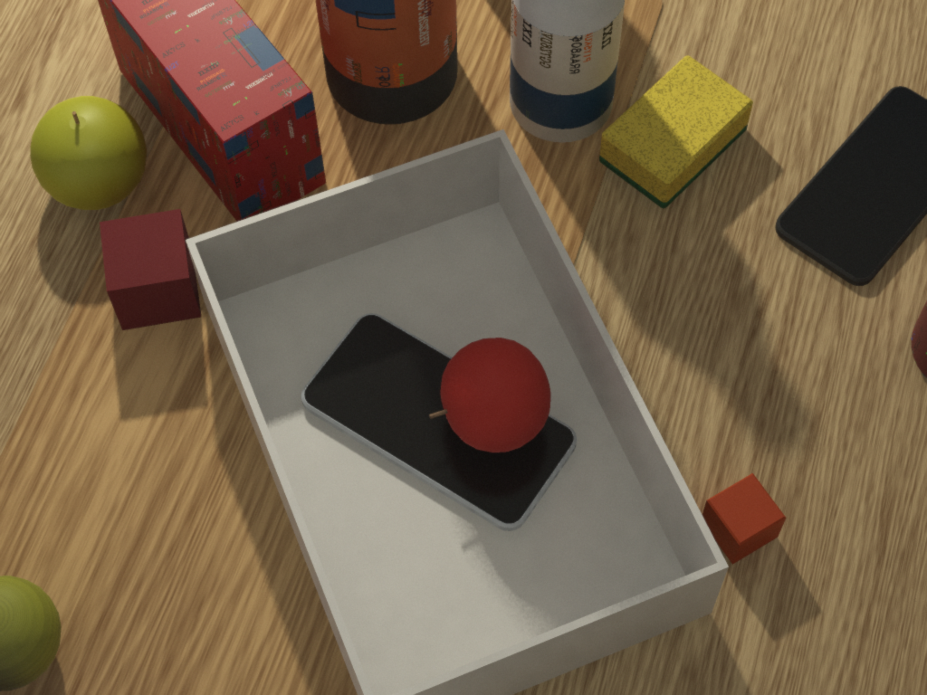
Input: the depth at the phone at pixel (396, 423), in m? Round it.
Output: 0.98
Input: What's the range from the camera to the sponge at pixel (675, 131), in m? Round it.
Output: 1.05
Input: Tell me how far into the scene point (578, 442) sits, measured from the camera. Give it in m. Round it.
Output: 0.99
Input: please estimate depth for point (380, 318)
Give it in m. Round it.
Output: 1.02
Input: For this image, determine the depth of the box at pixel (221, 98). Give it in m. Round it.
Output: 0.99
